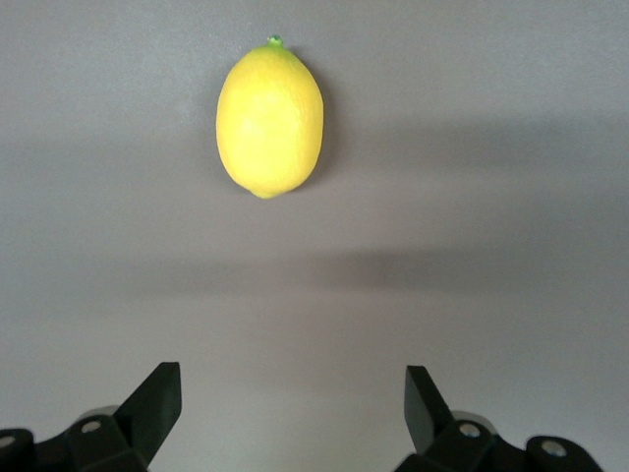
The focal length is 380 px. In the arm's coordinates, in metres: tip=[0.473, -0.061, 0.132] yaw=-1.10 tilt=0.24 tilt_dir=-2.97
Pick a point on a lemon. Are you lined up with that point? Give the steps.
Lemon: pixel (269, 110)
Spot straight below the gripper: (315, 269)
Offset right in the image ≈ -0.018 m
Offset up in the image ≈ 0.112 m
Image right, in the arm's axes = (cos(yaw), sin(yaw)) = (cos(-1.10), sin(-1.10)) = (0.454, -0.891)
Image up, in the arm's axes = (-sin(yaw), cos(yaw)) = (0.891, 0.454)
Move = offset right × image right + offset up × image up = -0.018 × (0.454, -0.891) + 0.112 × (0.891, 0.454) = (0.092, 0.067) m
Target = tip + move = (0.473, -0.061) + (0.092, 0.067) = (0.565, 0.006) m
Length of the move = √(0.092² + 0.067²) = 0.114 m
Lined up (within 0.02 m)? 0.114 ≥ 0.02, so no
